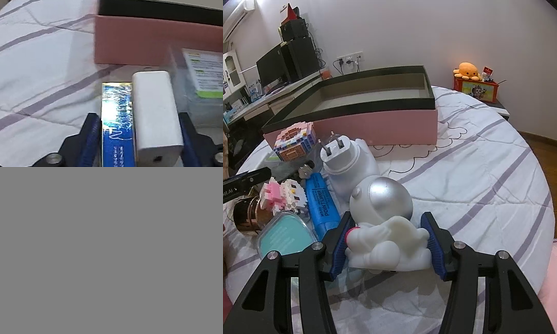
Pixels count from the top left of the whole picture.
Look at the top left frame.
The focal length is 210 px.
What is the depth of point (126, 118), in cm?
11.8
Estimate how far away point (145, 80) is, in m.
0.12
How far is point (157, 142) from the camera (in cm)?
9.5
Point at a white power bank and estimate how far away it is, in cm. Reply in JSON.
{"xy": [158, 116], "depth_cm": 10.6}
